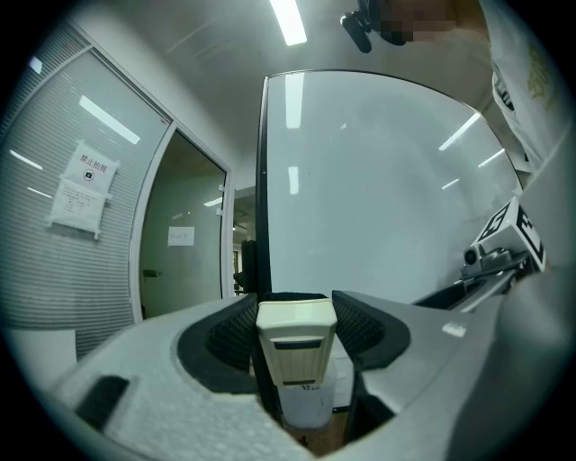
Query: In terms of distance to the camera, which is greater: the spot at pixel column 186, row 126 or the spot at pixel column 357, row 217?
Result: The spot at pixel column 186, row 126.
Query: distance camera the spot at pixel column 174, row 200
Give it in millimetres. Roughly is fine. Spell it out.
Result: One thousand twenty-two millimetres.
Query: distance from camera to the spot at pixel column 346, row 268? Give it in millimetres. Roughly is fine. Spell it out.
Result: One hundred seventy-six millimetres.
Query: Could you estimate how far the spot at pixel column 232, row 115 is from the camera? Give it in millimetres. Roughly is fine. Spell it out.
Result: One thousand four hundred twenty-three millimetres.
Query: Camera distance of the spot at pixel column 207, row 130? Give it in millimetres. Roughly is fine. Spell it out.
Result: One thousand two hundred six millimetres.
